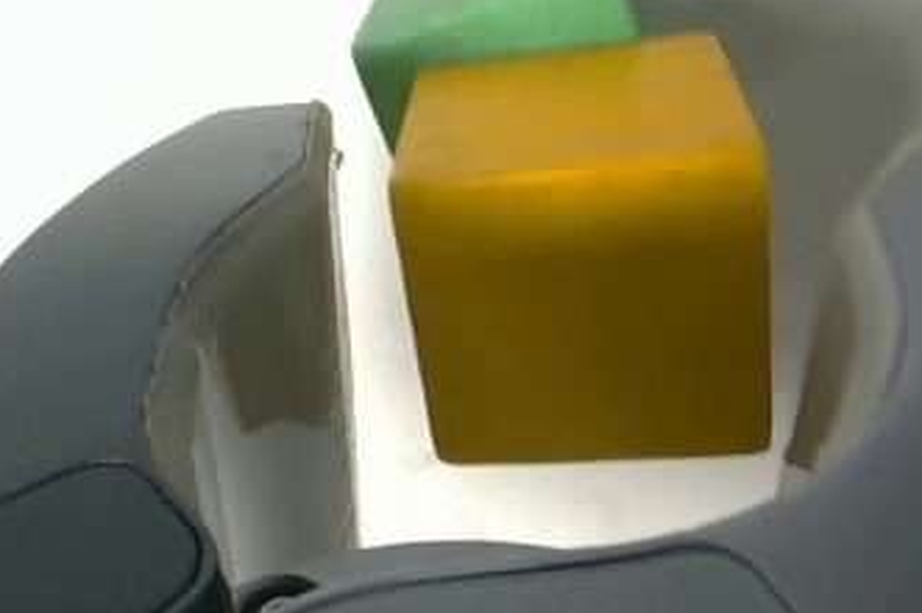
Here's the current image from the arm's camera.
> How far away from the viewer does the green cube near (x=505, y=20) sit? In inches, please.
approximately 5.9 inches
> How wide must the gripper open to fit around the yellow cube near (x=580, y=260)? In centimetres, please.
approximately 3.8 centimetres
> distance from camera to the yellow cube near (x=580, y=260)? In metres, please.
approximately 0.116 metres
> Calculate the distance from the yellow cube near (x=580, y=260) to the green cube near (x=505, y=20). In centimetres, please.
approximately 4.7 centimetres
